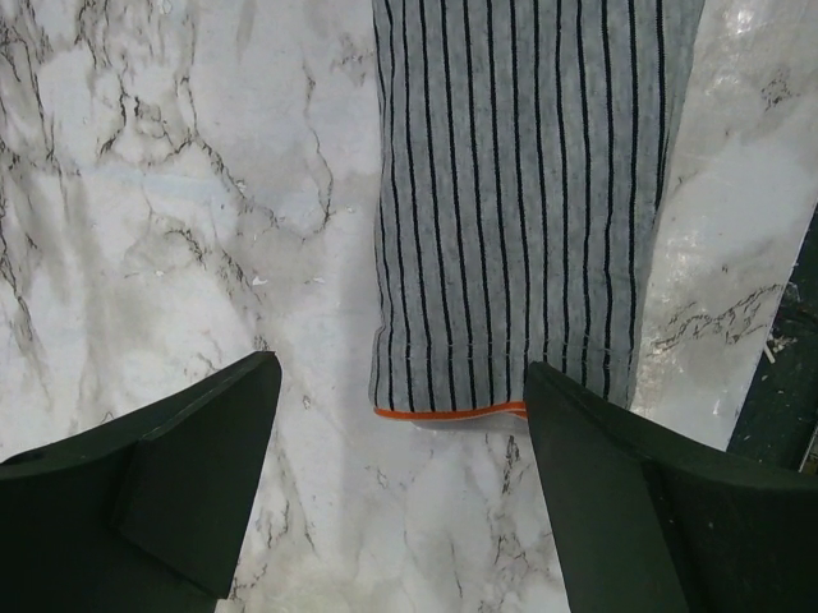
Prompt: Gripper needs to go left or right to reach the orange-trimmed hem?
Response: right

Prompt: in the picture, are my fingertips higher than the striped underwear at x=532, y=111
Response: no

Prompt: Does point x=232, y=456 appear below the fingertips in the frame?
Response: yes

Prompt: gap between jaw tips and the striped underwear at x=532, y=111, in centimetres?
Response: 9.0 centimetres

